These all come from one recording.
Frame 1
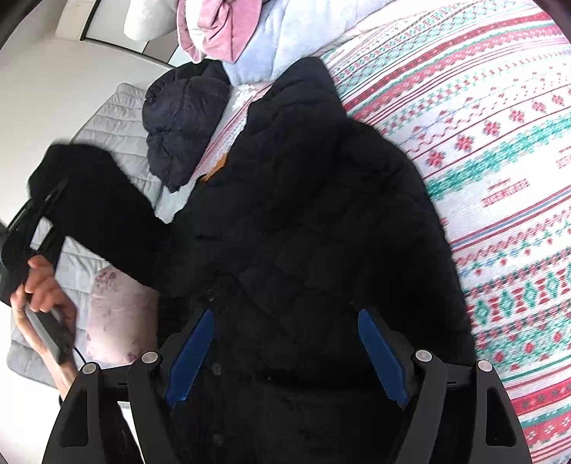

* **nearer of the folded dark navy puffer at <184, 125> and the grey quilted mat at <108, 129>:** The folded dark navy puffer
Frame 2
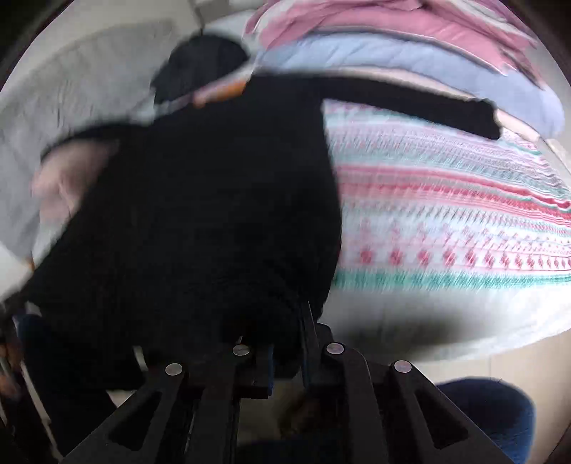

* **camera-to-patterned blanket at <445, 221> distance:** 19.3 cm
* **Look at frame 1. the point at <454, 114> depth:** 15.1 cm
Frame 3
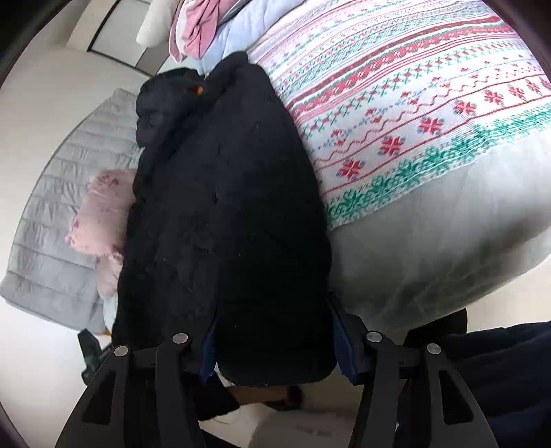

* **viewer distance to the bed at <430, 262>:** 8.1 cm
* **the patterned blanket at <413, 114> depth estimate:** 8.9 cm
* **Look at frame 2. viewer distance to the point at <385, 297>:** 18.0 cm
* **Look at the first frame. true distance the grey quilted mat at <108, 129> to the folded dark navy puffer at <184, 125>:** 68.7 cm
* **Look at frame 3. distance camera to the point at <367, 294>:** 10.4 cm
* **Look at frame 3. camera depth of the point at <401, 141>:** 9.5 cm
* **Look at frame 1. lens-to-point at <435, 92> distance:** 16.9 cm
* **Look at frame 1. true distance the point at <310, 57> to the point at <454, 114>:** 26.6 cm
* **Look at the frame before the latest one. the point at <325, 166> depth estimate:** 26.7 cm
